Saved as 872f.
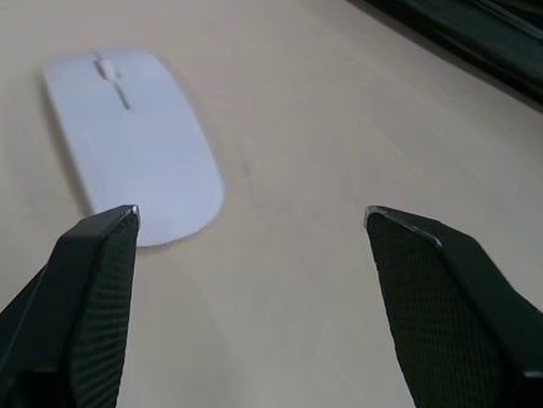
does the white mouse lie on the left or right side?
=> left
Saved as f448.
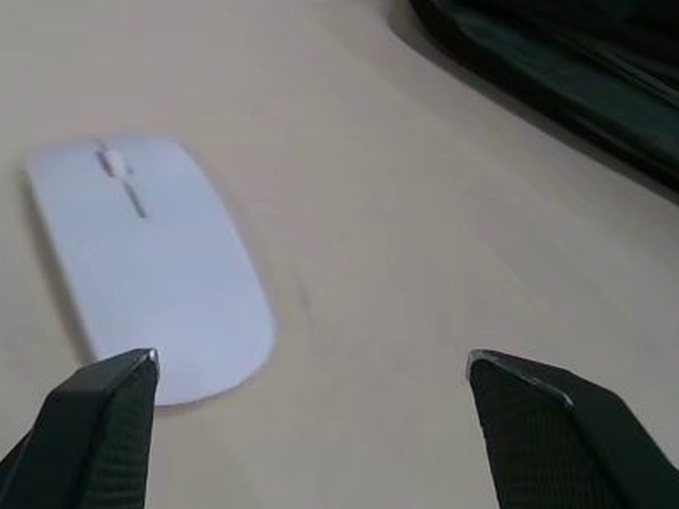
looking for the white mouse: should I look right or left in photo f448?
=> left
